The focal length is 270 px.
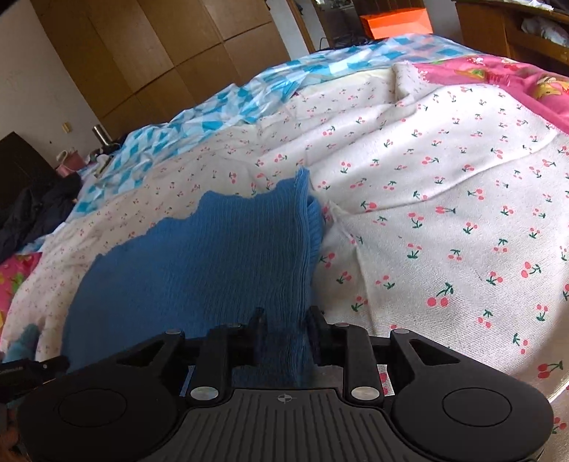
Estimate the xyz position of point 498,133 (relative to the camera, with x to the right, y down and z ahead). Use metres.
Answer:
(0.244, -0.116, 0.230)

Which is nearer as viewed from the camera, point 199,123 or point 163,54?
point 199,123

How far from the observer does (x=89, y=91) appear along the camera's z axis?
5.622ft

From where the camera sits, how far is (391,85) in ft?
1.437

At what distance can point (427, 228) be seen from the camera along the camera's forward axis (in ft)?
0.626

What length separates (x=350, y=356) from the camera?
0.072 m

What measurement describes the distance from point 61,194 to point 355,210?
1.120 meters

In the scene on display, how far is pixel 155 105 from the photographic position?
1.945 metres

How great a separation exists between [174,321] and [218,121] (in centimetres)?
59.3

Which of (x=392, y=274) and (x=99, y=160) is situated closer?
(x=392, y=274)

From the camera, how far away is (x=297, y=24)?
6.947ft

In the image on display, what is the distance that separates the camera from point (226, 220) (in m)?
0.278

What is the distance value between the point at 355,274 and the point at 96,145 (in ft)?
7.751

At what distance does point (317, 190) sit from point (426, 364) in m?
0.238

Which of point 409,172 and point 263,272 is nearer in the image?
point 263,272

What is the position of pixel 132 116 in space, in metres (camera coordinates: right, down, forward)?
(-1.303, -1.007, 1.956)

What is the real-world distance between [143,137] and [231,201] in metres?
0.923

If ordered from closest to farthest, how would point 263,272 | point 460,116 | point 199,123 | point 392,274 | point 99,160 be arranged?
point 392,274 < point 263,272 < point 460,116 < point 199,123 < point 99,160

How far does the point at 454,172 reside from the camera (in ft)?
0.737

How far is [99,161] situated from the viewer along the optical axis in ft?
3.523

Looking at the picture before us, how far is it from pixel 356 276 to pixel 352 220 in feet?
0.147

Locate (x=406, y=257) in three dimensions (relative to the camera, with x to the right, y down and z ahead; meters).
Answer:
(0.083, 0.017, 0.174)

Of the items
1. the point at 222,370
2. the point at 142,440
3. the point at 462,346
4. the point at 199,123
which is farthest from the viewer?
the point at 199,123
